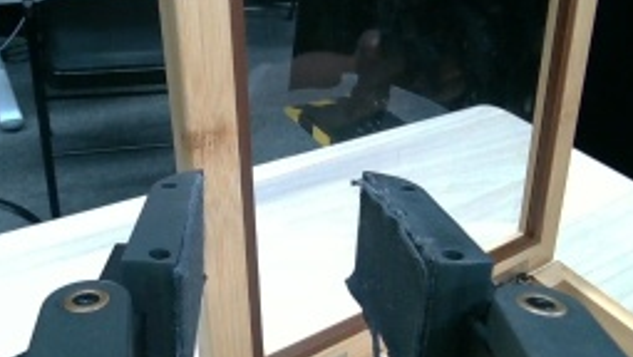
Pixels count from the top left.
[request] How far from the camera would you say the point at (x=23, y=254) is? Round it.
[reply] 35 cm
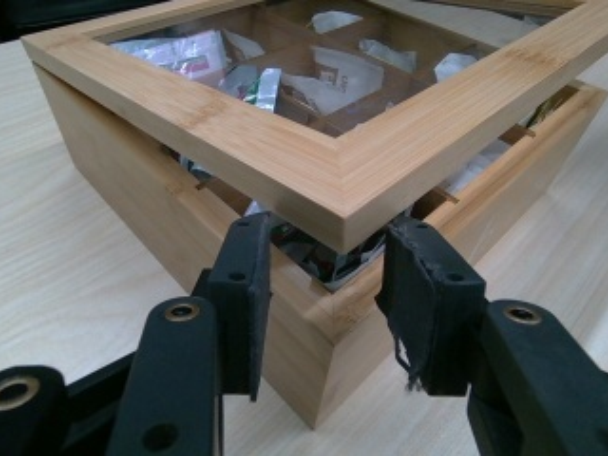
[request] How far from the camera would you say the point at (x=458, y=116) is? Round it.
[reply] 11 cm
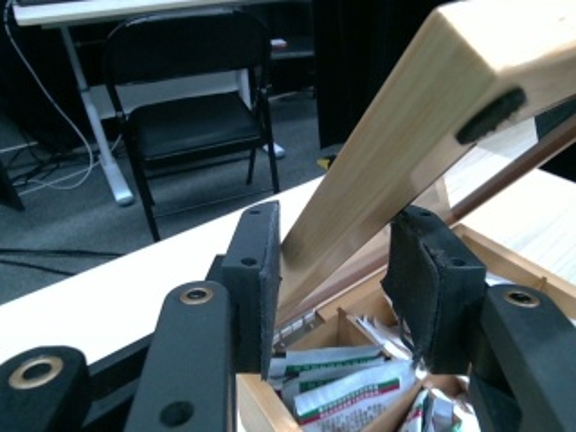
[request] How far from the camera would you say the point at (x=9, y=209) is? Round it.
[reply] 166 cm
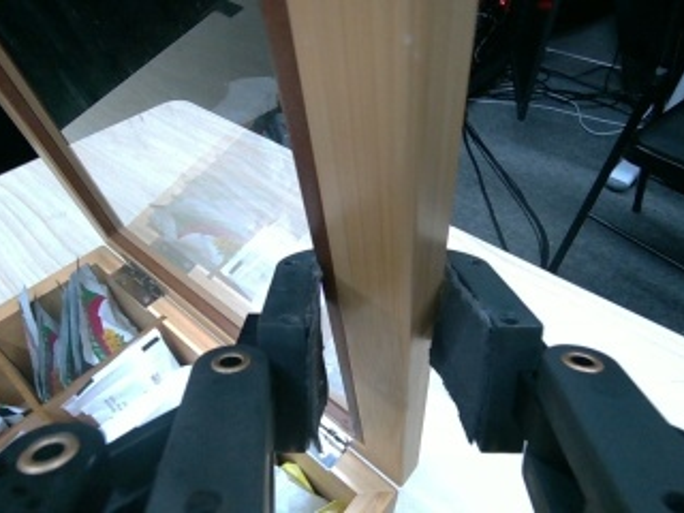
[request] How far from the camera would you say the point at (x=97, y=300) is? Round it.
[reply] 27 cm
